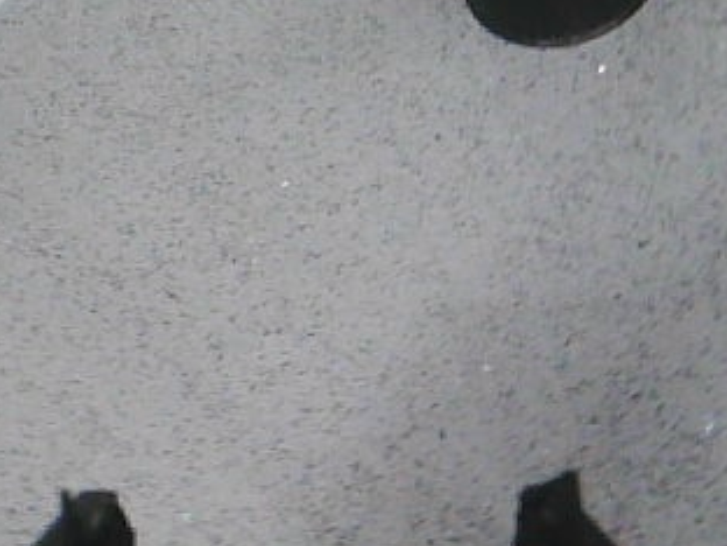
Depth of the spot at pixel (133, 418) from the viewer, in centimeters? Roughly 44.5 centimeters.
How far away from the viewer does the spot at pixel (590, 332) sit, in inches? It's about 16.2 inches away.
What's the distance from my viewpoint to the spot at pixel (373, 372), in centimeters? 42.7 centimeters, roughly.
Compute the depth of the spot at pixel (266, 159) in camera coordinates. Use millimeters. Somewhere near 478 millimeters.
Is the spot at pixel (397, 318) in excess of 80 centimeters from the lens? No
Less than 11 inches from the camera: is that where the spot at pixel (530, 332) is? No
